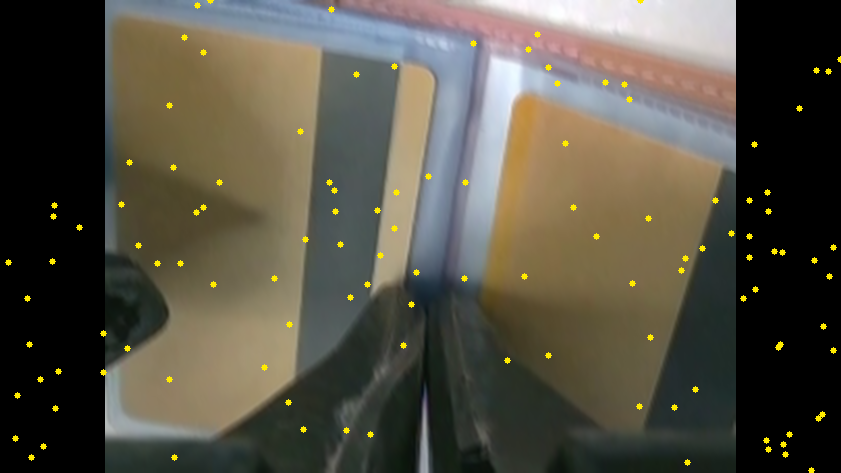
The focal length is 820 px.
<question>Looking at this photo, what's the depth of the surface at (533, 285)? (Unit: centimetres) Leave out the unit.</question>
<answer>14.0</answer>
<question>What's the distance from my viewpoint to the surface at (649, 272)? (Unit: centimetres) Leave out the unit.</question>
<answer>13.0</answer>
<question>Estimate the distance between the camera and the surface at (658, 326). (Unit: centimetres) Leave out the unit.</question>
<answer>13.3</answer>
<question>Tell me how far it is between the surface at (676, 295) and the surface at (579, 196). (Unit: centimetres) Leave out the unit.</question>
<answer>2.2</answer>
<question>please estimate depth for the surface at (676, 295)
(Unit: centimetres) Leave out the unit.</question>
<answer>12.9</answer>
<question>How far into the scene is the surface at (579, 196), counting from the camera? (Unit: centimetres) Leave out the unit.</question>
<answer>13.0</answer>
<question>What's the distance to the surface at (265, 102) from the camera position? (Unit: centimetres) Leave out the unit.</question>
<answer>14.2</answer>
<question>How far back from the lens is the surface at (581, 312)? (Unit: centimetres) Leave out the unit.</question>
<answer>13.8</answer>
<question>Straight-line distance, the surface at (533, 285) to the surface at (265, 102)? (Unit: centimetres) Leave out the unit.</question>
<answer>5.6</answer>
